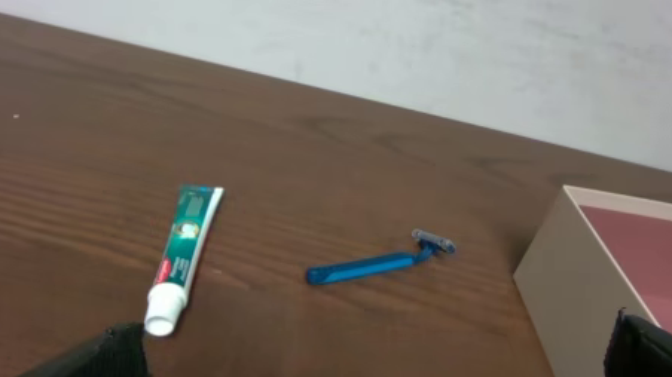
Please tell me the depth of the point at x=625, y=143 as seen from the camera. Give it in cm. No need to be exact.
about 62 cm
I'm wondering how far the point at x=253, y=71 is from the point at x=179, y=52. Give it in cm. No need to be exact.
about 9 cm
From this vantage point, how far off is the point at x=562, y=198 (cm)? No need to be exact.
about 33 cm
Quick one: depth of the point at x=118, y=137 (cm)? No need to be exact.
about 43 cm
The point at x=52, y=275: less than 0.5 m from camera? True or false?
true
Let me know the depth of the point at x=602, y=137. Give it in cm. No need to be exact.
about 62 cm
